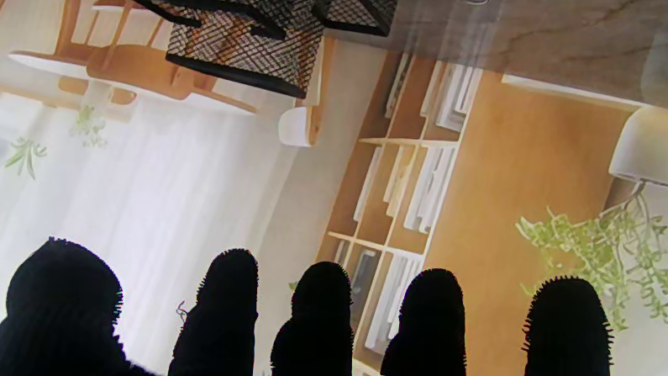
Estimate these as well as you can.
Q1. What is the depth value of the point at [486, 212]? A rough figure will do.
A1. 0.50m or so.

Q2. what is distance of the point at [306, 50] to the camera
A rough figure will do.
A2. The point at [306, 50] sits about 0.34m away.

Q3. I'm wondering how far the point at [257, 252] is from the point at [465, 103]. A rough figure will do.
A3. The distance is about 0.29m.

Q4. How far does the camera sit from the point at [209, 201]? A rough figure will do.
A4. Close to 0.54m.

Q5. Which would the camera see as farther away: the point at [121, 132] or the point at [365, 368]?
A5. The point at [121, 132], it's more distant.

Q6. Work out how far the point at [209, 201] is from the point at [486, 212]. A rough figure will do.
A6. That's roughly 0.31m.

Q7. what depth is the point at [257, 252] at
A rough figure will do.
A7. Maybe 0.52m.

